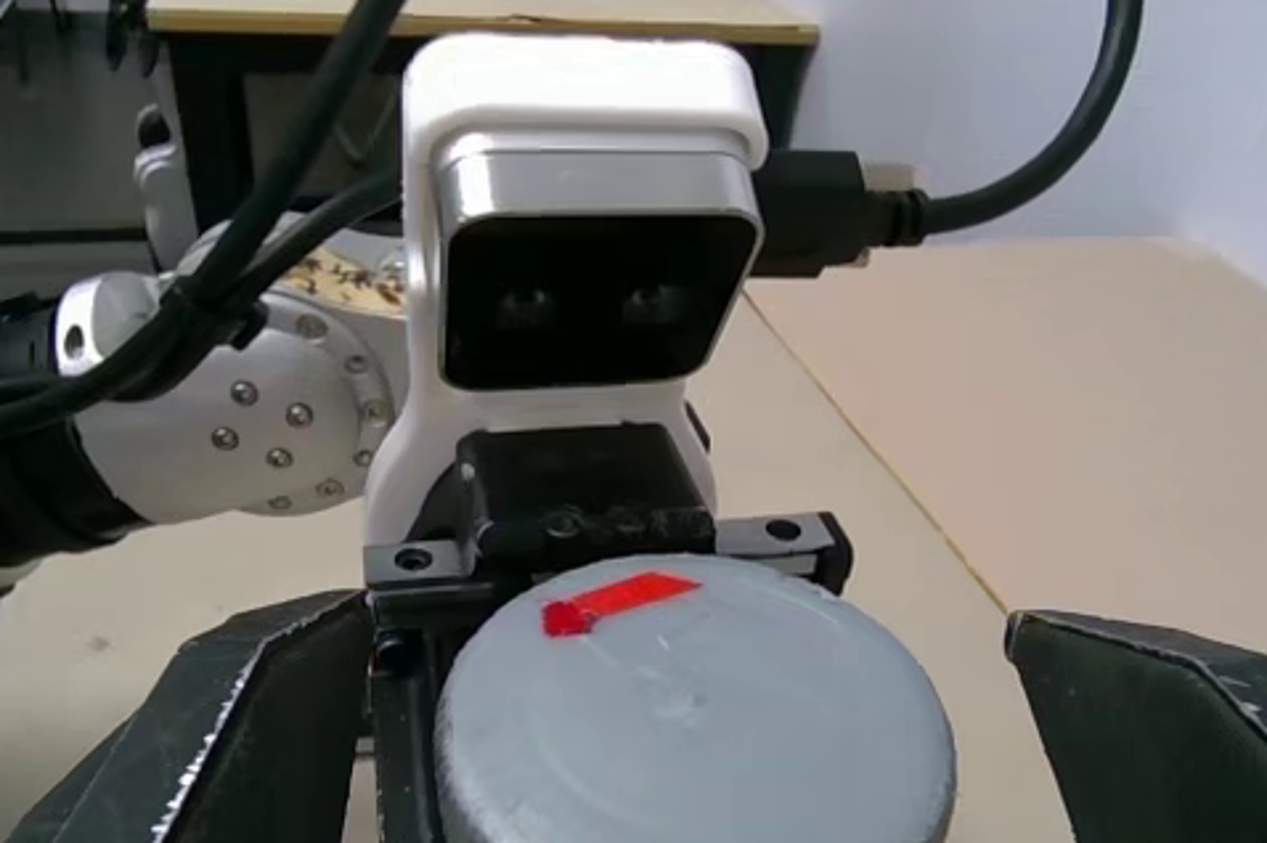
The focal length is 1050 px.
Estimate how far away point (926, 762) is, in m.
0.092
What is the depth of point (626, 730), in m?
0.091
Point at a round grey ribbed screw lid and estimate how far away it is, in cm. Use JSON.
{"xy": [693, 764], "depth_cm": 8.8}
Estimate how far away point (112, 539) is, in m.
0.254
